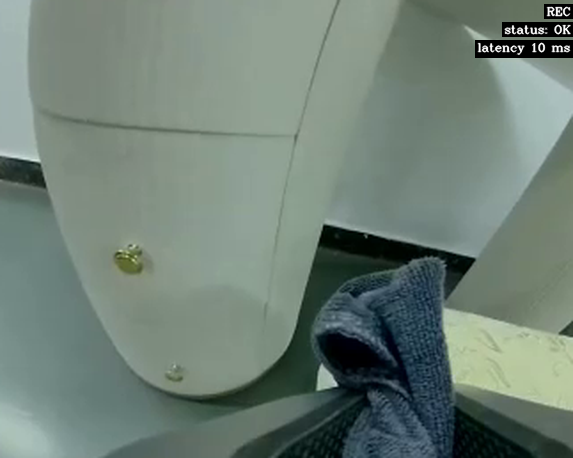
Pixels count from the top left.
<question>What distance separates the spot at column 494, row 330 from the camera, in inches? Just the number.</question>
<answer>5.7</answer>
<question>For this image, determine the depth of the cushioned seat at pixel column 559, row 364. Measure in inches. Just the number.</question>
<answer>4.6</answer>
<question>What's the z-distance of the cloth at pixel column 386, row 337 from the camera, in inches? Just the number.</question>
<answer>3.0</answer>
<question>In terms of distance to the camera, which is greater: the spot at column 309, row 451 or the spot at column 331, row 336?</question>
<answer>spot at column 331, row 336</answer>
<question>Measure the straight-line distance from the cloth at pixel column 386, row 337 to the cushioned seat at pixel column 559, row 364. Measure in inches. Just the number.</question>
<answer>7.4</answer>
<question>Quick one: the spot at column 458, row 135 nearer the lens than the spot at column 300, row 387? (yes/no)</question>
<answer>no</answer>
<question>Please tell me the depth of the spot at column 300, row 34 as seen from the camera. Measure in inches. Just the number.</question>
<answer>6.8</answer>
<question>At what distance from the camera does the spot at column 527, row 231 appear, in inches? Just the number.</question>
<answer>15.0</answer>
